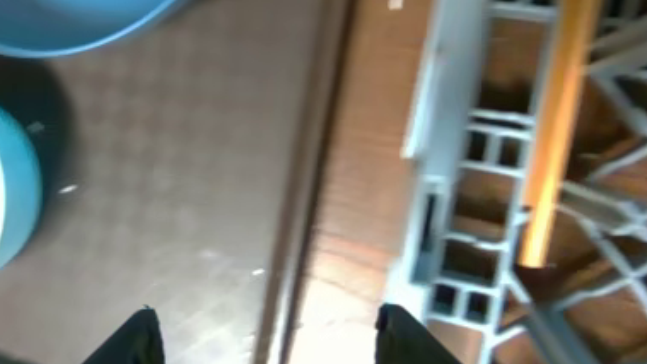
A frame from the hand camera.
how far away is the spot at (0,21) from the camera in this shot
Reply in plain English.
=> From the viewpoint of this photo, the spot at (0,21) is 0.252 m away.
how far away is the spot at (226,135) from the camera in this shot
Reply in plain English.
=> From the viewpoint of this photo, the spot at (226,135) is 0.270 m away.
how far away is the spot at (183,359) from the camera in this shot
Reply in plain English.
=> From the viewpoint of this photo, the spot at (183,359) is 0.283 m away.
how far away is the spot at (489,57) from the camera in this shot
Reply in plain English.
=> From the viewpoint of this photo, the spot at (489,57) is 0.249 m away.
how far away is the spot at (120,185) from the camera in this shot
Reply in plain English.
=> From the viewpoint of this photo, the spot at (120,185) is 0.281 m away.
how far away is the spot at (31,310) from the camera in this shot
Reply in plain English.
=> From the viewpoint of this photo, the spot at (31,310) is 0.296 m away.
